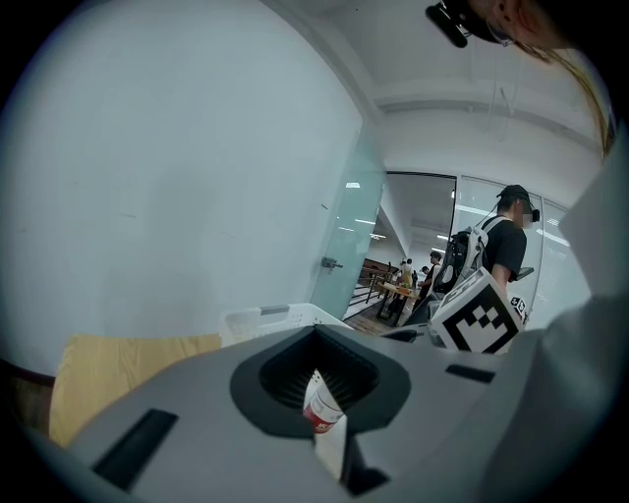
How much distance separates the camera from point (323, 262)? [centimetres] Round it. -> Approximately 111cm
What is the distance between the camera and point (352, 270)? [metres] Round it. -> Approximately 1.59m
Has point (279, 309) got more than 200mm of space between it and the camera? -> Yep
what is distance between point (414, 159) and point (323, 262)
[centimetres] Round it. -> Approximately 180cm
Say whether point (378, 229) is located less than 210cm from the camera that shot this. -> Nope
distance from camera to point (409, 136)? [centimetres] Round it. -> Approximately 153cm
